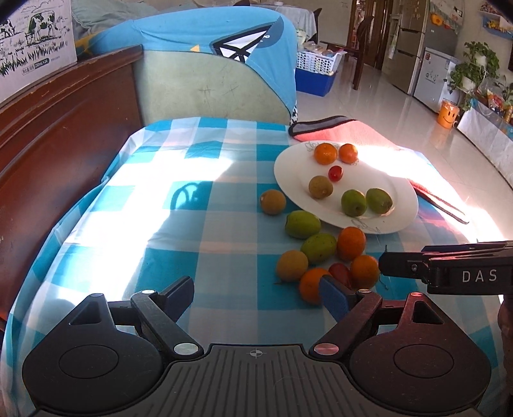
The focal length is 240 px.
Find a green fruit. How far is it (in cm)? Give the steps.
Position in the image: (301, 225)
Opposite edges: (286, 221), (320, 229)
Apparent size = √((320 - 286)² + (229 - 221)²) = 35 px
Physical size ≈ 3.5 cm
Distance from the camera = focal length · physical size / apparent size = 240 · 3.5 / 35 = 24.0 cm
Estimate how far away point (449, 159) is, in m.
1.174
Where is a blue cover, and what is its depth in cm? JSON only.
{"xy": [255, 37], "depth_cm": 32.6}
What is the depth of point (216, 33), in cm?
31.8
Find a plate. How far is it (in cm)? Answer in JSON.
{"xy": [296, 167], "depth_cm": 31.9}
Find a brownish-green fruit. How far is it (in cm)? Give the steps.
Position in the image: (273, 201)
Opposite edges: (259, 202), (286, 202)
Apparent size = 286 - 259 = 27 px
Physical size ≈ 2.8 cm
Distance from the camera = focal length · physical size / apparent size = 240 · 2.8 / 27 = 24.9 cm
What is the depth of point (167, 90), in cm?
39.7
